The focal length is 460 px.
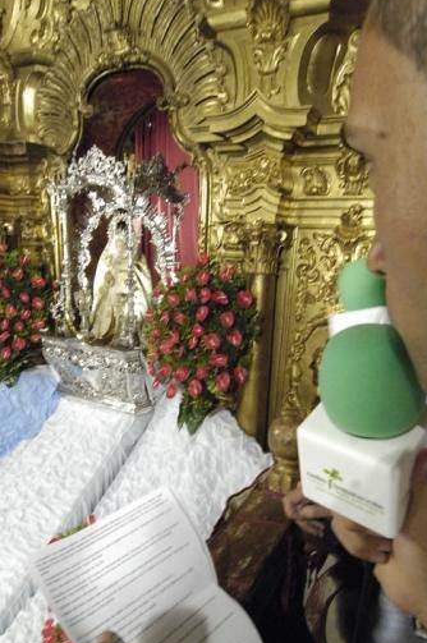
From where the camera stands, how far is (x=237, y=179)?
8.40 feet

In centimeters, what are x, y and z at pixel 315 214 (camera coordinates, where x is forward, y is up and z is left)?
(248, 55, -52)

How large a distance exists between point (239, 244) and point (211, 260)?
171 mm

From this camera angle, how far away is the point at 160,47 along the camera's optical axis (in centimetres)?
277

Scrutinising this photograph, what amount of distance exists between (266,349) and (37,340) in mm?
1439

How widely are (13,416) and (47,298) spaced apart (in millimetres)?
814

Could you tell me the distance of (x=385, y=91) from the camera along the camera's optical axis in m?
0.44

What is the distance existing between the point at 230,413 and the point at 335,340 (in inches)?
69.0

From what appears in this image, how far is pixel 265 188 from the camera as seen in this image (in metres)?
2.42

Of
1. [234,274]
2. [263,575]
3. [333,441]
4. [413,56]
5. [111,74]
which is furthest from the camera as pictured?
[111,74]

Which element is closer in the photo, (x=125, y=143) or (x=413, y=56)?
(x=413, y=56)

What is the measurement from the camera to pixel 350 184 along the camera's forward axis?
238 cm

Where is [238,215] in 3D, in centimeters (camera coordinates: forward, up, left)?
(256, 56, -13)

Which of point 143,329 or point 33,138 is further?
point 33,138

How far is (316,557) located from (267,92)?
2.13m

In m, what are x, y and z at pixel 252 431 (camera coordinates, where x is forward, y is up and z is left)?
(2.44, -0.59, -0.21)

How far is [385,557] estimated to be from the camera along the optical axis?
614 millimetres

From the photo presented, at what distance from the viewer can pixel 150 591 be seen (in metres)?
0.72

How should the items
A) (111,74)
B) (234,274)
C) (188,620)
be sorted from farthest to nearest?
1. (111,74)
2. (234,274)
3. (188,620)

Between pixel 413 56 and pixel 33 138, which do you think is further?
pixel 33 138

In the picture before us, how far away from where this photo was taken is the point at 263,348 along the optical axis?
250cm

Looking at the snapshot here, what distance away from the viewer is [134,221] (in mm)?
2549

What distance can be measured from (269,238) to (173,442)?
1.14 meters
